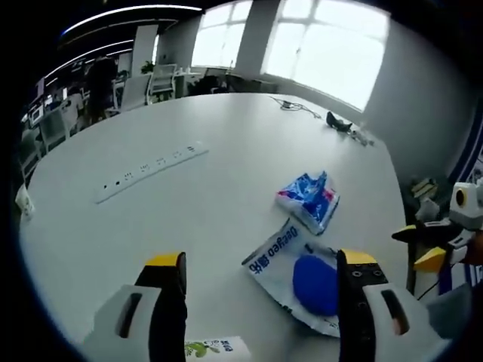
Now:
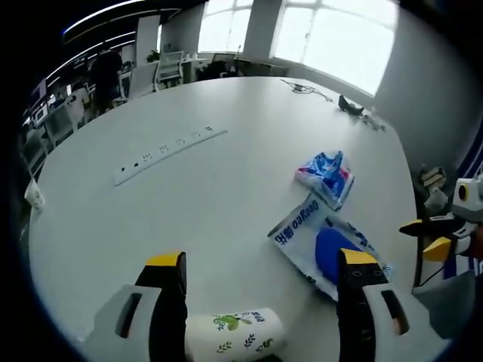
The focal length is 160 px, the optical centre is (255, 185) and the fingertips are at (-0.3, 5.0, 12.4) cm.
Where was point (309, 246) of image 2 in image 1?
[286, 274]
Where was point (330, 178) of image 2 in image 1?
[311, 201]
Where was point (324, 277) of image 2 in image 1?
[301, 306]
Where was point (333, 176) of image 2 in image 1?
[316, 198]
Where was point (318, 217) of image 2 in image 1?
[296, 244]
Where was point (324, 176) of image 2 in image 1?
[305, 199]
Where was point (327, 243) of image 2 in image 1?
[306, 270]
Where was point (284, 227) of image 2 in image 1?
[259, 255]
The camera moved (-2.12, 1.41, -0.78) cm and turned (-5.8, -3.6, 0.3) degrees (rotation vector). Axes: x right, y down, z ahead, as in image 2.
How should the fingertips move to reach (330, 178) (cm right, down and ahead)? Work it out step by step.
Match in image 1: (311, 201)
Lens distortion: small
With the camera's turn undone = (311, 201) rotated by (5.8, 3.6, -0.3) degrees = (322, 185)
Disparity in x = 322 - 330 = -8 px, too small to triangulate
Depth ≈ 27.3 cm
Right of the camera ≈ 13.7 cm
Down from the camera ≈ -1.4 cm
From the fingertips = (right, down, depth) - fingertips = (13.7, -1.4, 27.3) - (-0.3, 5.0, 12.4) = (14.0, -6.4, 14.9) cm
Between the fingers? no
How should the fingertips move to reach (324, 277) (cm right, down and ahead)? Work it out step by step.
Match in image 1: (301, 306)
Lens distortion: too large to triangulate
Depth ≈ 17.1 cm
Right of the camera ≈ 9.0 cm
Down from the camera ≈ 12.1 cm
From the fingertips = (right, down, depth) - fingertips = (9.0, 12.1, 17.1) - (-0.3, 5.0, 12.4) = (9.3, 7.1, 4.7) cm
Between the fingers? no
